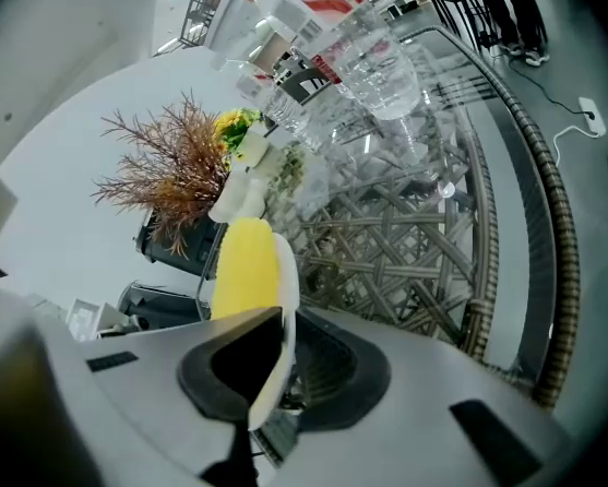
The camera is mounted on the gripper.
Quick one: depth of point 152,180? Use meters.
0.163 m.
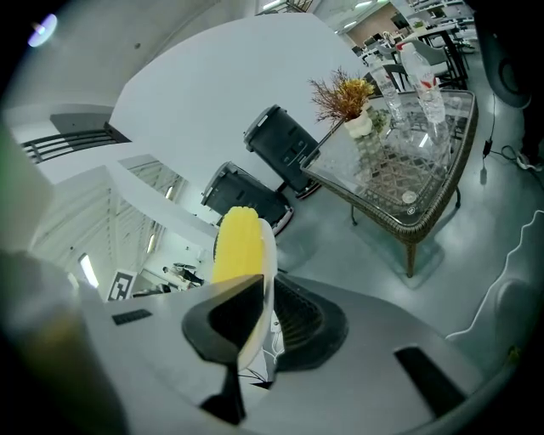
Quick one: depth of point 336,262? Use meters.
0.883 m.
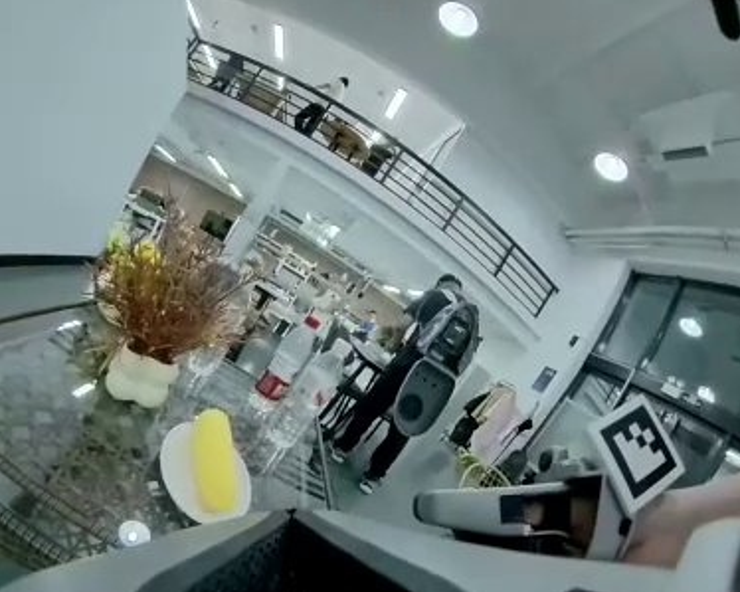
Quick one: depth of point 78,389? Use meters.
0.265 m.
